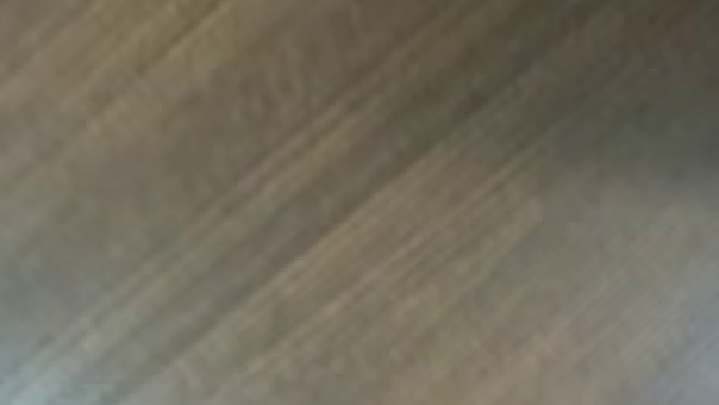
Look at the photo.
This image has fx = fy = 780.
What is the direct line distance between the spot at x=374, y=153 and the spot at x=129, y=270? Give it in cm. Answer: 8.2 cm
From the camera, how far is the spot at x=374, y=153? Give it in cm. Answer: 23.3 cm
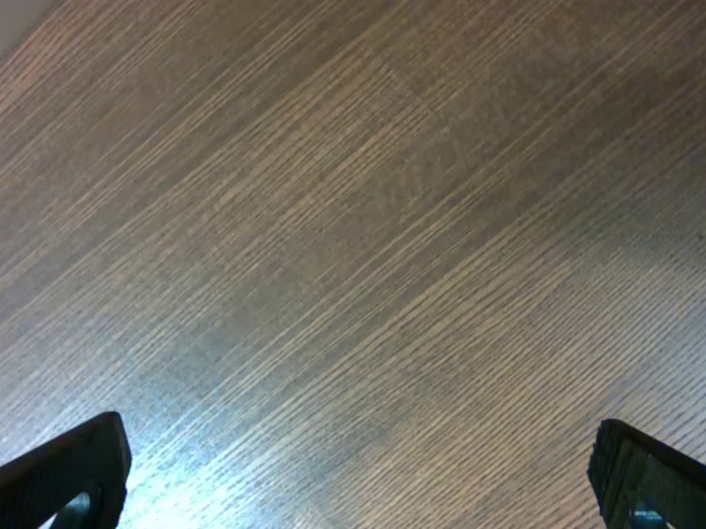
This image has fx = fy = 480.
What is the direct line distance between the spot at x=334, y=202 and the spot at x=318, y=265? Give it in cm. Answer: 3.2 cm
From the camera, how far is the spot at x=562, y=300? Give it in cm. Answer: 21.6 cm
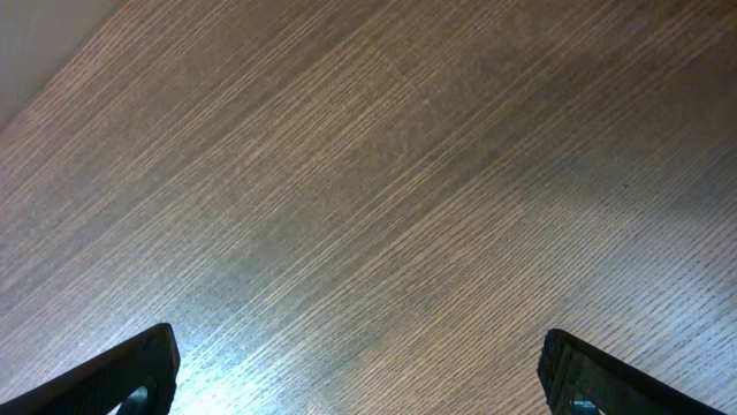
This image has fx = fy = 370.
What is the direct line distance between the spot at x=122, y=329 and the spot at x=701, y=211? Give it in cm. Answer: 36.2 cm
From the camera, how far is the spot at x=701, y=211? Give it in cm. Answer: 20.7 cm
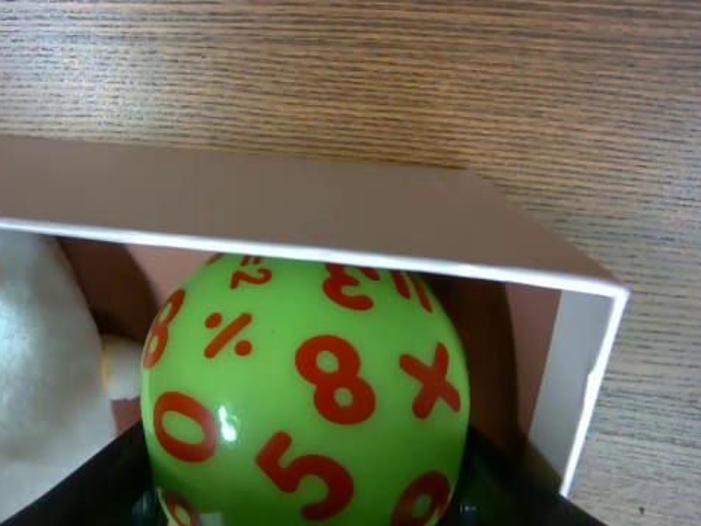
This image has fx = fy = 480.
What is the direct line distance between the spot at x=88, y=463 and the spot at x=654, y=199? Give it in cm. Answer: 16.4 cm
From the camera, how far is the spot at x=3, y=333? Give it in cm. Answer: 12.5 cm
